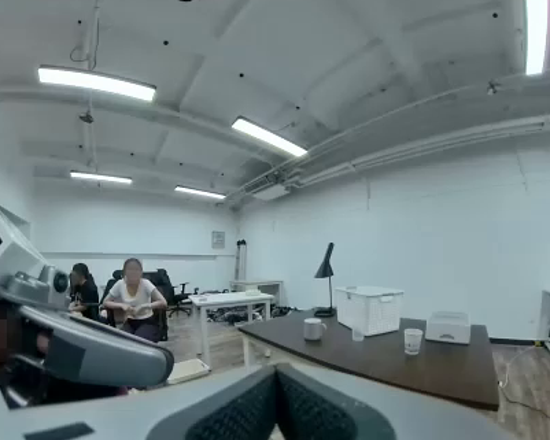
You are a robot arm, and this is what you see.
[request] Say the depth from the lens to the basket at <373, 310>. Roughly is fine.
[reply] The basket at <373, 310> sits about 3 feet away.
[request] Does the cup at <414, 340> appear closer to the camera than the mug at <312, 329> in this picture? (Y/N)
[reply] Y
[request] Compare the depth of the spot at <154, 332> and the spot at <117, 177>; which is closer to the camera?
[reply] The spot at <154, 332> is nearer.
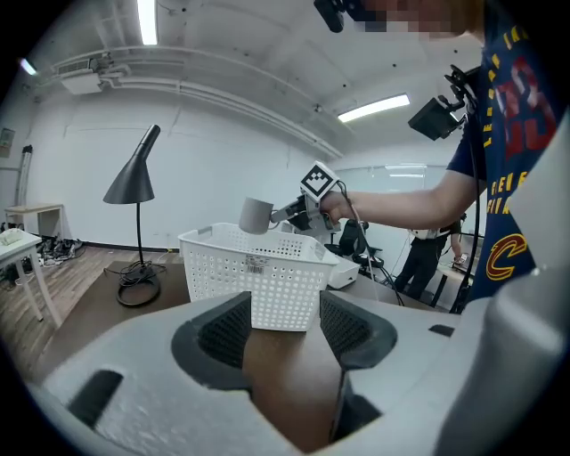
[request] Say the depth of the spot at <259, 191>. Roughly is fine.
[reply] The spot at <259, 191> sits about 9 feet away.
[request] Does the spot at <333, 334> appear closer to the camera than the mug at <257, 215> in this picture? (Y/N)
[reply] Y
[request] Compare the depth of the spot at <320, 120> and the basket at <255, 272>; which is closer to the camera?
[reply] The basket at <255, 272> is nearer.
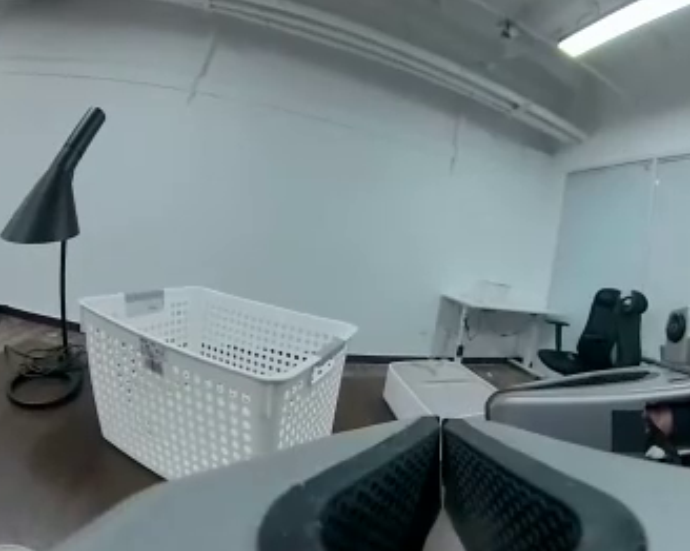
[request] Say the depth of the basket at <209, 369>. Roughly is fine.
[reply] The basket at <209, 369> sits about 1 foot away.
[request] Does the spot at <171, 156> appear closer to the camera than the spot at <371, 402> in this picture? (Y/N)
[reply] N
